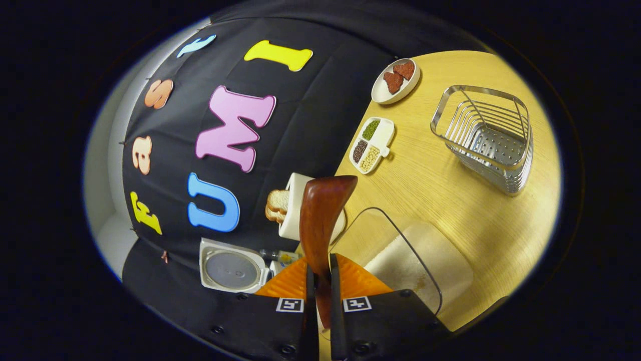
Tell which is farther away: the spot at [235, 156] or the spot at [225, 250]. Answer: the spot at [235, 156]
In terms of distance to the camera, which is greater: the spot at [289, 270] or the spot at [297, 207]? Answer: the spot at [297, 207]
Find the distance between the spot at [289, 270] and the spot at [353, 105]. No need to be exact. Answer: 26 in
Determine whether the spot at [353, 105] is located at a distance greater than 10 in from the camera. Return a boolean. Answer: true
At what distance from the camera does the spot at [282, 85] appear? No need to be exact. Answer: 20 in
